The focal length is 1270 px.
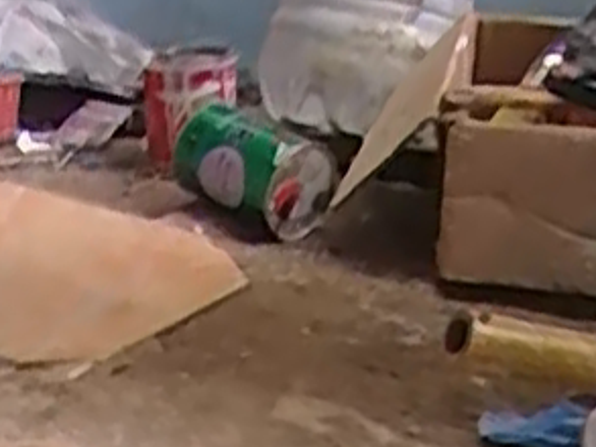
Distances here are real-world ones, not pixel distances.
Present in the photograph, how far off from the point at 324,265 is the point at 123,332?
0.24m

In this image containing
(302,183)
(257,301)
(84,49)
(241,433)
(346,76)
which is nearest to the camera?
(241,433)

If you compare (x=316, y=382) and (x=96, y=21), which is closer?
(x=316, y=382)

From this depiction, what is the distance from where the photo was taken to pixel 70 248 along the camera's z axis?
115.0 cm

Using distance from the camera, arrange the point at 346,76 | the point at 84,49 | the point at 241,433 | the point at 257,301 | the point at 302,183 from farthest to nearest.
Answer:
the point at 84,49, the point at 346,76, the point at 302,183, the point at 257,301, the point at 241,433

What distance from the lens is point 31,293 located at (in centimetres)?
105.5

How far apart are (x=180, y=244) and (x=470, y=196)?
0.27 metres

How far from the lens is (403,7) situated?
56.18 inches

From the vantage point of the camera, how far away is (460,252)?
3.916ft

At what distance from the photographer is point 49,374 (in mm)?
918

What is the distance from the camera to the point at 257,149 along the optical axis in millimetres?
1250

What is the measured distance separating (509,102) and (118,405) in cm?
49.4

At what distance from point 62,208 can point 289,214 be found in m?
0.23

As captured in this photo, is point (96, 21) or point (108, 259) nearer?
point (108, 259)

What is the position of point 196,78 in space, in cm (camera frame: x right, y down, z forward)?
(-11.1, -15.8, 137.9)

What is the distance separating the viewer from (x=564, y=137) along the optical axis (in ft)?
3.61

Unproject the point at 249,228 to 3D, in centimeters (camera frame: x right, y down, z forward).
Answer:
(-4.7, 0.5, 122.6)

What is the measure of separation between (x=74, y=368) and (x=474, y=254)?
421 mm

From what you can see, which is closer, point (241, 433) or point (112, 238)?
point (241, 433)

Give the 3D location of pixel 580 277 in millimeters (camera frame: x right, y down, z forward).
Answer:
(247, 48, 1124)

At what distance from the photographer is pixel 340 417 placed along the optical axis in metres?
0.90

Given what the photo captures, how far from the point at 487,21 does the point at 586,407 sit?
0.71 metres

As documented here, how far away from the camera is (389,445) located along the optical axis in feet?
2.85
